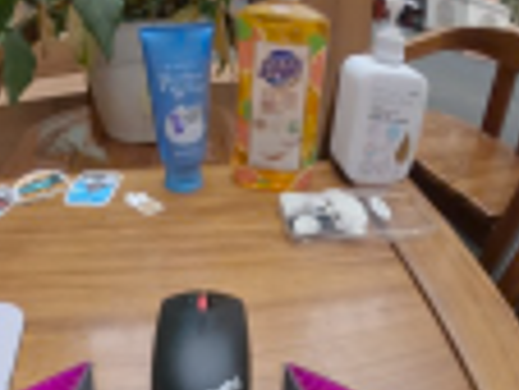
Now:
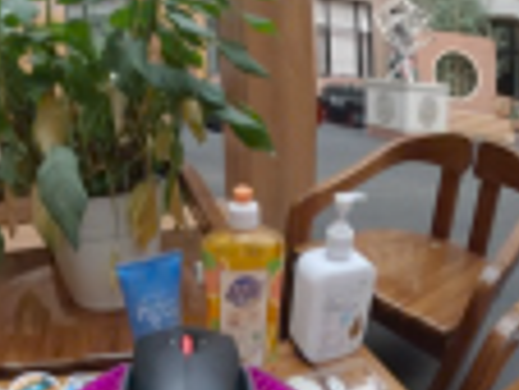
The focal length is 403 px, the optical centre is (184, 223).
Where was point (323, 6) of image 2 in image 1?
out of view
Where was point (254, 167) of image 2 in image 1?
hidden
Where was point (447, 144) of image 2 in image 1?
[506, 41]
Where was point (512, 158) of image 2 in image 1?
out of view
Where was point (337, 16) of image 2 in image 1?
out of view
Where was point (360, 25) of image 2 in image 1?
out of view
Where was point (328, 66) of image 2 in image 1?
out of view
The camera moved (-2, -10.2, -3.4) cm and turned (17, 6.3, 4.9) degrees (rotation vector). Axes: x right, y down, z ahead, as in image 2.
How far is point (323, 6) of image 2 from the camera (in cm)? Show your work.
Match in image 1: out of view, so can't triangulate
Depth by eye ≈ 677.7 cm
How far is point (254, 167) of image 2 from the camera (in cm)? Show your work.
Match in image 1: hidden, so can't triangulate
Depth by eye ≈ 153.1 cm
